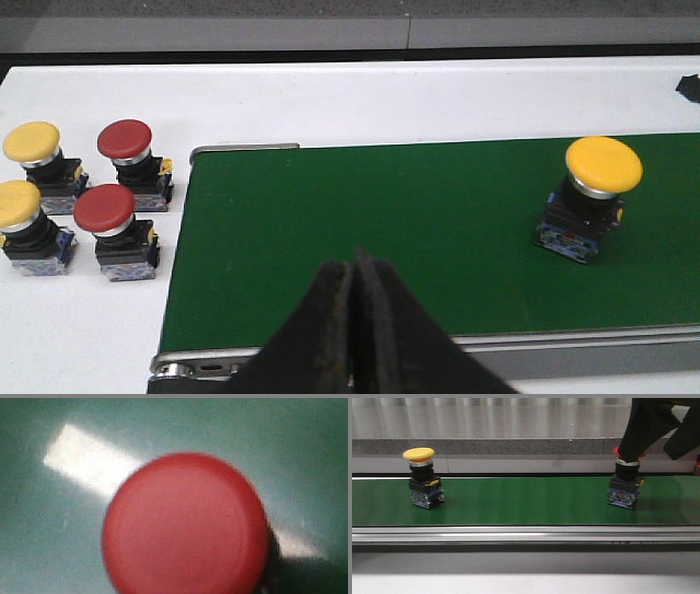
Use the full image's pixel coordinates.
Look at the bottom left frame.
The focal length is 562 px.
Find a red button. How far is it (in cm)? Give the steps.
Pixel: (187, 538)
Edge pixels: (107, 575), (264, 511)
Size in the image = sqrt((264 - 107)^2 + (575 - 511)^2) = 170 px
Real size: about 3.7 cm
Distance from the camera = focal length * real size / size in the image = 562 * 3.7 / 170 = 12.2 cm
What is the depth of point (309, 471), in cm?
19.6
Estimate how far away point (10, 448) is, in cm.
21.2
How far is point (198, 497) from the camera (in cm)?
12.2
